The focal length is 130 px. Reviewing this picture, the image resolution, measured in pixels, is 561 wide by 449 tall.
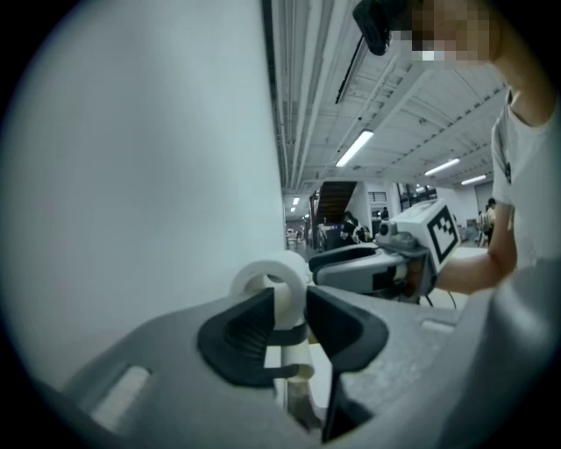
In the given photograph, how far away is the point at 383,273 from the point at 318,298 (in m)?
0.075

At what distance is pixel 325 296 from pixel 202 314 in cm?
7.7

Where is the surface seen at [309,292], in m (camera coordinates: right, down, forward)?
(0.021, 0.054, 0.096)

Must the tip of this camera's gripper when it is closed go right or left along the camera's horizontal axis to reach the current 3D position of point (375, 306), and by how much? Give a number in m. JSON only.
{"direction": "right", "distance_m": 0.044}

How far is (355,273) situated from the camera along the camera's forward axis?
115 mm

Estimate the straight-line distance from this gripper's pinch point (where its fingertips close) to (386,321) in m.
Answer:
0.077

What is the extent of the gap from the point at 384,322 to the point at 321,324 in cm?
5.0

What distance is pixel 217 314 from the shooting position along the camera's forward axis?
5.9 cm

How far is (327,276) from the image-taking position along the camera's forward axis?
4.98 inches

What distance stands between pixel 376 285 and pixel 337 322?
0.072 metres

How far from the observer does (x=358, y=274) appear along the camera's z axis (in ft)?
0.374

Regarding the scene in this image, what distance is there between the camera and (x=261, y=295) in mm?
90

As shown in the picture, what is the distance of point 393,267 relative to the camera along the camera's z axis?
0.342 ft

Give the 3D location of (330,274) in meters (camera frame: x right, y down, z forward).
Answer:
(0.047, 0.051, 0.126)

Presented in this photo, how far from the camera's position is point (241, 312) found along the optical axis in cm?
6.4

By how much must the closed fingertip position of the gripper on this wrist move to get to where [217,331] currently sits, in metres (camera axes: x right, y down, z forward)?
(-0.037, -0.005, -0.064)

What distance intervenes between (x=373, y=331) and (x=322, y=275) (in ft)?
0.294

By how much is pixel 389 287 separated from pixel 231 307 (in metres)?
0.142

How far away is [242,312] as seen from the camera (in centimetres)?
6.5

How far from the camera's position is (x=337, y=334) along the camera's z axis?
2.49 inches

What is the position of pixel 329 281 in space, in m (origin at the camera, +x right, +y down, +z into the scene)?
(0.046, 0.058, 0.125)
